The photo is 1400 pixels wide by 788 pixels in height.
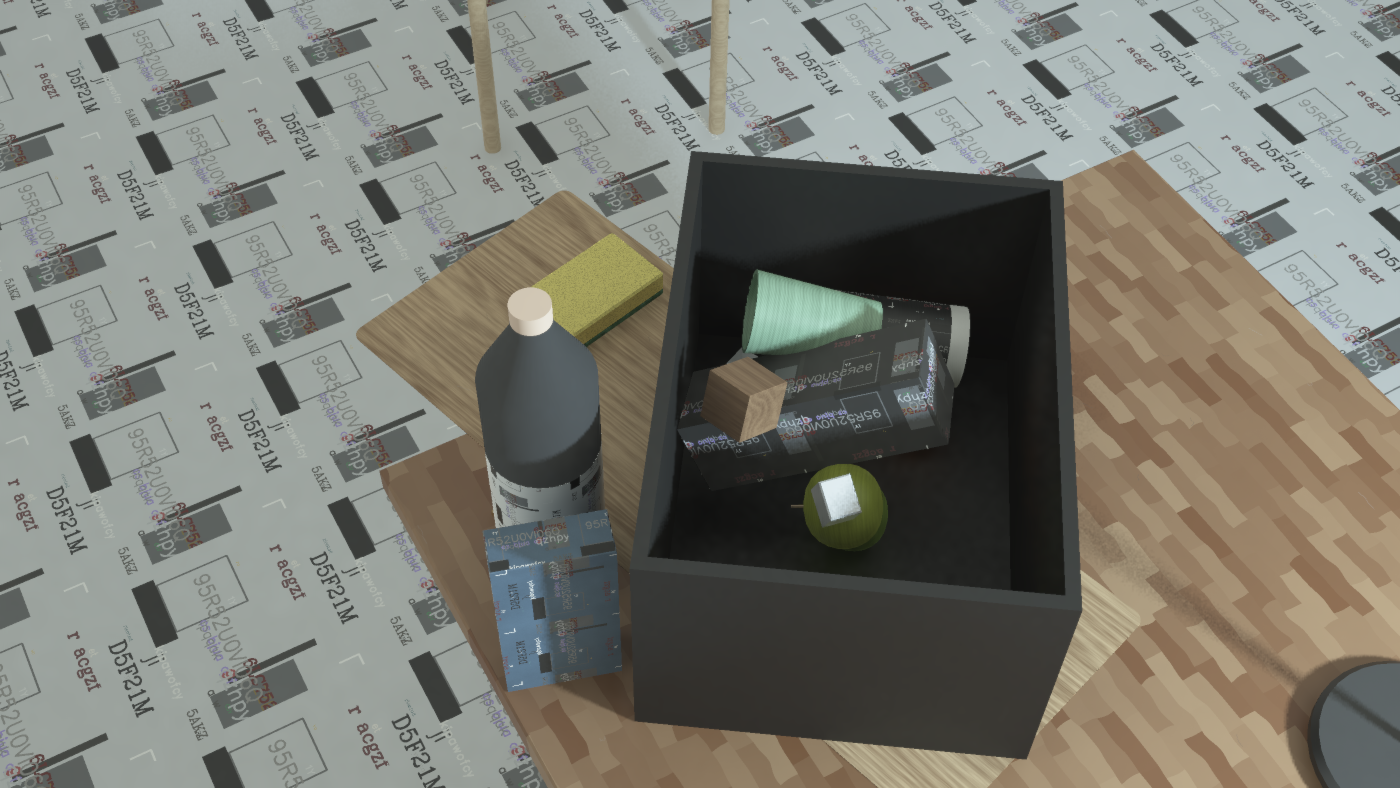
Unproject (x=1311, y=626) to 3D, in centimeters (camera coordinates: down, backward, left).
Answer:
(18.7, -136.6, -49.2)

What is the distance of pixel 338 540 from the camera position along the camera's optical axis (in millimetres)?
2369

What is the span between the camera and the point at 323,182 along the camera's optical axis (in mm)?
2797

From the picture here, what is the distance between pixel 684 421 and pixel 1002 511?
0.960 feet

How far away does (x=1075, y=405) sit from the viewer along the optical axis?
1501 millimetres

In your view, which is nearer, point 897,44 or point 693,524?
point 693,524

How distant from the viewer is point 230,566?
234.0cm

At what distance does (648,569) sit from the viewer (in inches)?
44.53

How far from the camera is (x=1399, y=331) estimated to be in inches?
103.70

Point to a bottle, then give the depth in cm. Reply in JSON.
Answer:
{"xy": [540, 417], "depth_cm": 118.6}

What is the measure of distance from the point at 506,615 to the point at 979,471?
449mm

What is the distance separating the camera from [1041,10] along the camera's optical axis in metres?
3.094

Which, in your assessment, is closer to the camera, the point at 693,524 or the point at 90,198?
the point at 693,524

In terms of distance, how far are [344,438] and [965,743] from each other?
4.630 ft

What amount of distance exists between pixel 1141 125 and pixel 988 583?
5.671 ft

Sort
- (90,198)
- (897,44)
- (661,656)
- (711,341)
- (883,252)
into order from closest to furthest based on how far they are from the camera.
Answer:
1. (661,656)
2. (883,252)
3. (711,341)
4. (90,198)
5. (897,44)

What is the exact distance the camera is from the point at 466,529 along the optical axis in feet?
4.630

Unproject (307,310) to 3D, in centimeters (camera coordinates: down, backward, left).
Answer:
(-12.9, -262.7, 60.7)

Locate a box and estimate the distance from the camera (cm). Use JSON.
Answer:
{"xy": [833, 408], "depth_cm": 128.5}
